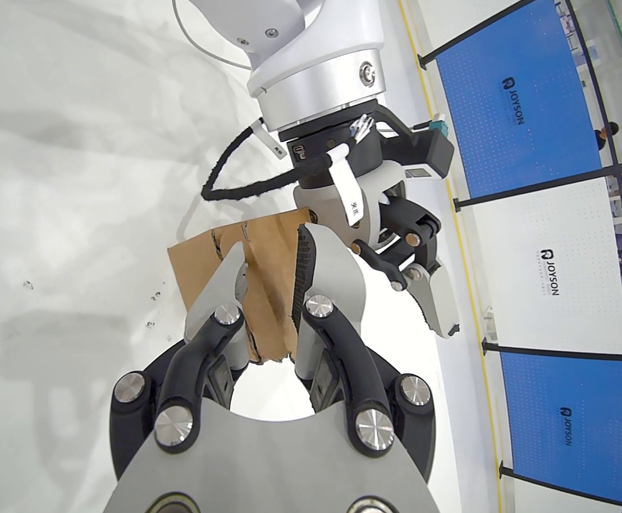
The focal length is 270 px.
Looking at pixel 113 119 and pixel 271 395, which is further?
pixel 271 395

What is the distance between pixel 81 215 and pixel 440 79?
310.8cm

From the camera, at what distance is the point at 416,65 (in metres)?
2.300

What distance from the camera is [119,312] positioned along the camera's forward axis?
172mm

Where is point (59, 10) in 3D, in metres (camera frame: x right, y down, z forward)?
(-0.181, -0.178, 0.152)

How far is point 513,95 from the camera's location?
6.881ft

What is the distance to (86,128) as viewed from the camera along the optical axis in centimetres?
16.4

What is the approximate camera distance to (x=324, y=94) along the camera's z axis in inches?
5.74

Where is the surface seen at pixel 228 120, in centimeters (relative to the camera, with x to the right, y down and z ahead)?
(-8.2, -13.0, 24.3)

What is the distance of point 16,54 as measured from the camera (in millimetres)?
136

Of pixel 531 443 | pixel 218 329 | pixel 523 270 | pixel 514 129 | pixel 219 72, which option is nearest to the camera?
pixel 218 329

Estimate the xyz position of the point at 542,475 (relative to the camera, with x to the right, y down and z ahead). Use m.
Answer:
(2.261, 2.146, 2.620)

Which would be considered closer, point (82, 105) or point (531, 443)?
point (82, 105)

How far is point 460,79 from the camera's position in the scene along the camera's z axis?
2317 millimetres

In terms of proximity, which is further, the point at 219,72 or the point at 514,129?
the point at 514,129

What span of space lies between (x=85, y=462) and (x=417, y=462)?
204mm

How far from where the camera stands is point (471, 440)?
7.708 ft

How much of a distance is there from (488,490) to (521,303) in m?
1.818

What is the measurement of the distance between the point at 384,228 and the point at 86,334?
210 millimetres

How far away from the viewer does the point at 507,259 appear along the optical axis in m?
2.486

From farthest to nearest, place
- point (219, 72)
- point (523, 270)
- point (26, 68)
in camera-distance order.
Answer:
point (523, 270) → point (219, 72) → point (26, 68)

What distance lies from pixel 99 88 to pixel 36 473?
0.829 ft
